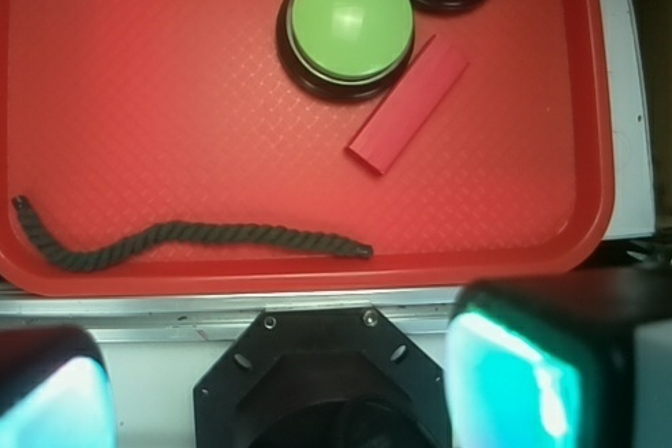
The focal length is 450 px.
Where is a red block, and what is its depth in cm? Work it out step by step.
Location: (409, 104)
Edges: (364, 162), (453, 46)
Size in the image = √((453 - 364)² + (162 - 46)²) = 146 px
Physical size ≈ 9.7 cm
Depth = focal length × physical size / size in the image = 450 × 9.7 / 146 = 29.9 cm
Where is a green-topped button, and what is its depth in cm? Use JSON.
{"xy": [348, 21], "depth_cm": 27.2}
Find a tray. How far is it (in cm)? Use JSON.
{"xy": [141, 62], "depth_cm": 30.6}
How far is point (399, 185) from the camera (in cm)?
30.1
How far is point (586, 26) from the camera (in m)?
0.294
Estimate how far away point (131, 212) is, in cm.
30.1
